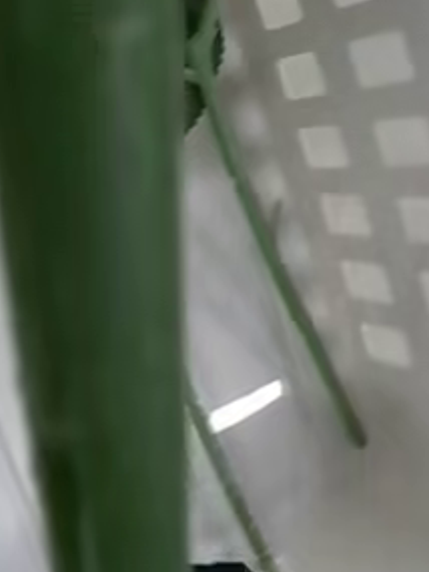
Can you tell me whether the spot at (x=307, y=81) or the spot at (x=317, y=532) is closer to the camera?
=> the spot at (x=307, y=81)
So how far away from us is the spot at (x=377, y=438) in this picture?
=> 31.3 centimetres
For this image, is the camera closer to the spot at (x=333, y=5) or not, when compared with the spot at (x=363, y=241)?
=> yes
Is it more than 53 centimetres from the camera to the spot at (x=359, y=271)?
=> no
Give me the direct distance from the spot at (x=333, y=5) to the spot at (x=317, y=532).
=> 18.7 centimetres
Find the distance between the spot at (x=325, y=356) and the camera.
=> 30.8 centimetres
